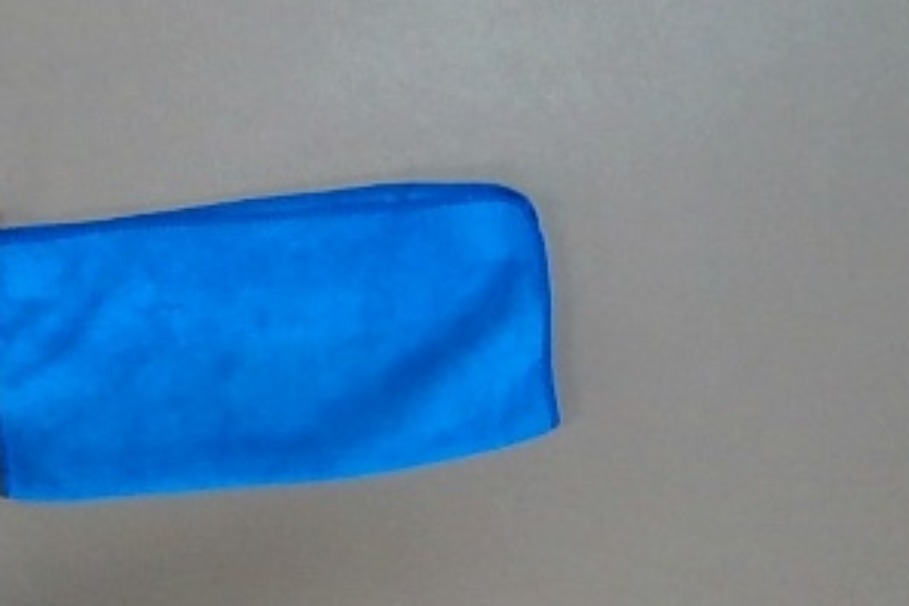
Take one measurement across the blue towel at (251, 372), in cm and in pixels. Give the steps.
Real size ~ 15.1 cm
Opposite edges: (243, 201), (257, 482)
Size in the image = sqrt((257 - 243)**2 + (482 - 201)**2) = 281 px
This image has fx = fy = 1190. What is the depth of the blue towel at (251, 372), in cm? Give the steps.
Depth = focal length * real size / size in the image = 1190 * 15.1 / 281 = 63.9 cm
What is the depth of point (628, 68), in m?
0.61
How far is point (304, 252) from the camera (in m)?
0.62
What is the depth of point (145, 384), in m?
0.64
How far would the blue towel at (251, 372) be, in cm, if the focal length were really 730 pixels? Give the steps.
Depth = focal length * real size / size in the image = 730 * 15.1 / 281 = 39.2 cm
